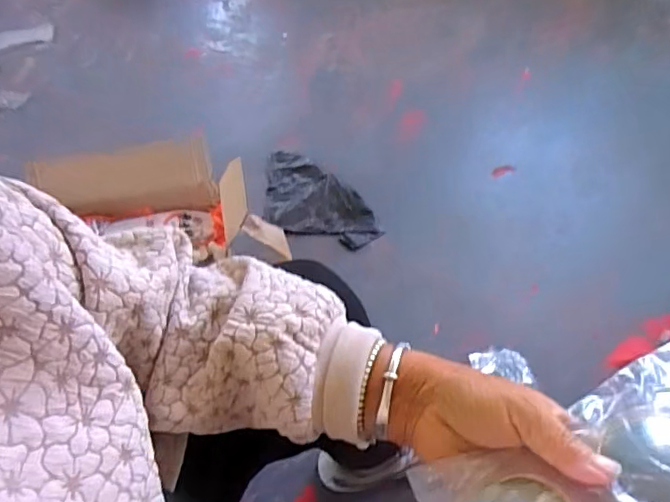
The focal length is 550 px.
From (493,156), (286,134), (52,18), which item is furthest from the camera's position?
(52,18)

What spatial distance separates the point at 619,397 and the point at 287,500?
562mm

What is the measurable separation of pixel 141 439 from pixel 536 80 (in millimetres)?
1324

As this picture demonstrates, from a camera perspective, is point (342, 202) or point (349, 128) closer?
point (342, 202)

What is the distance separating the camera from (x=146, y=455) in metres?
0.28

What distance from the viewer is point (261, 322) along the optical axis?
32.3cm

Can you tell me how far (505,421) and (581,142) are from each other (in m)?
1.05

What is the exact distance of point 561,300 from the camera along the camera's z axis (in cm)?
94.4

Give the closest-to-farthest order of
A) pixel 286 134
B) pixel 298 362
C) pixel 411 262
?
pixel 298 362, pixel 411 262, pixel 286 134

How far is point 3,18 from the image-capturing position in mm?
1452

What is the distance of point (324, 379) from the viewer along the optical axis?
33.4cm

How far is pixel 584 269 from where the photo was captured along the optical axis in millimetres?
973

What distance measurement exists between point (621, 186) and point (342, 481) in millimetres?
809

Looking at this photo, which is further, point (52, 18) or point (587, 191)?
point (52, 18)

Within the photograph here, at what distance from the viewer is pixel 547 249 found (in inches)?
39.87

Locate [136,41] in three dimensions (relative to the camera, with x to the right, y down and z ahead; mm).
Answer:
(-523, -553, 1443)

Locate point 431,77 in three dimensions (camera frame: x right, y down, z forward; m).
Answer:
(0.234, -0.419, 1.312)

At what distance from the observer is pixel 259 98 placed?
1.33 m

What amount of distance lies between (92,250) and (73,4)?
1.51 metres

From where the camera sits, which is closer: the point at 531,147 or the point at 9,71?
the point at 531,147

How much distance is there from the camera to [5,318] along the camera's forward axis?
21.5cm

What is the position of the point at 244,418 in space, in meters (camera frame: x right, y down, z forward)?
(-0.061, 0.113, 0.368)

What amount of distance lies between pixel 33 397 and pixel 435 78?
48.75 inches
